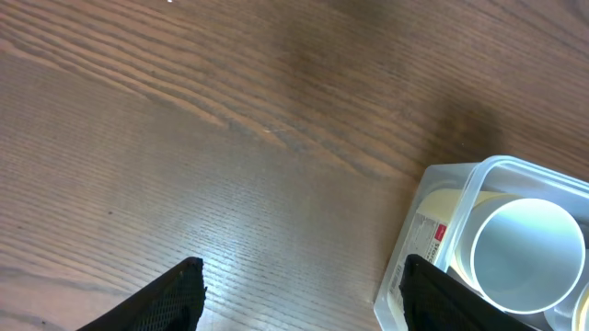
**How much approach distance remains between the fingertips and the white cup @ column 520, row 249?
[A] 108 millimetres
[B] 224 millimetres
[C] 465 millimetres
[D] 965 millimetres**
A

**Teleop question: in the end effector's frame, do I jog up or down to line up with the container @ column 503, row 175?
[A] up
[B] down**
B

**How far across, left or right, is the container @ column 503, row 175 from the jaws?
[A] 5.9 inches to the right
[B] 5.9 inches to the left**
A

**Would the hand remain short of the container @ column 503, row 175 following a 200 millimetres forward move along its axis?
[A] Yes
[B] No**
B

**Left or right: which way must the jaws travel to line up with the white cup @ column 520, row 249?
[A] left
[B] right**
B

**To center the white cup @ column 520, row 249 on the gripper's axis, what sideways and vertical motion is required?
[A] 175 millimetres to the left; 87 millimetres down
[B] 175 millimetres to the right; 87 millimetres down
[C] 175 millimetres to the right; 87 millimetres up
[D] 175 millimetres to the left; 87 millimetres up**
B

